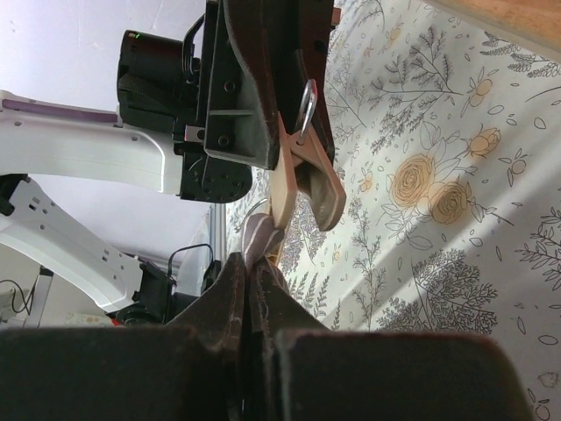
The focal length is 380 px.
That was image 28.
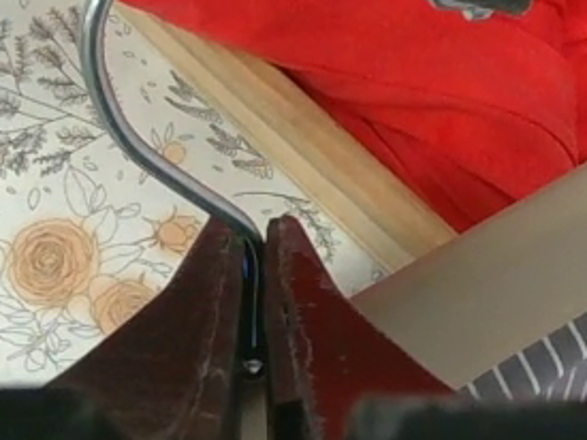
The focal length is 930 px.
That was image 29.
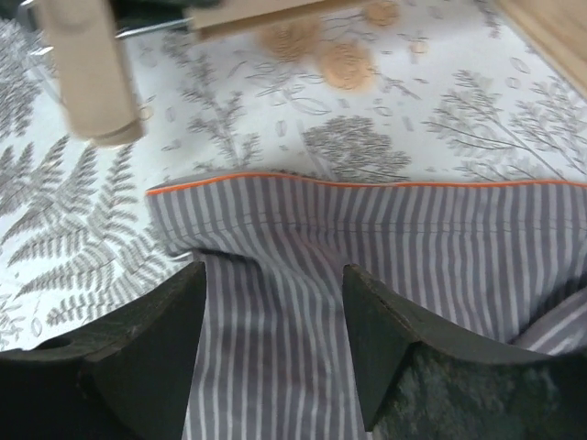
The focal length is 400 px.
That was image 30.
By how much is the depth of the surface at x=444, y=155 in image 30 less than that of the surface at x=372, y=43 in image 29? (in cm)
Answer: 15.1
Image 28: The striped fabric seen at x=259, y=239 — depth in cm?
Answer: 13.6
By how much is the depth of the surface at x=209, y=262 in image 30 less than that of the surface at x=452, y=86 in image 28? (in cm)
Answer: 6.9
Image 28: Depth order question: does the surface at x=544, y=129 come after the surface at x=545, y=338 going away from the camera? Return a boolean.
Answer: true
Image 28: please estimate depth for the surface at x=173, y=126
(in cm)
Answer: 30.6
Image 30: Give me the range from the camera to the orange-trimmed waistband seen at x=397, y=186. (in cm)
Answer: 21.6
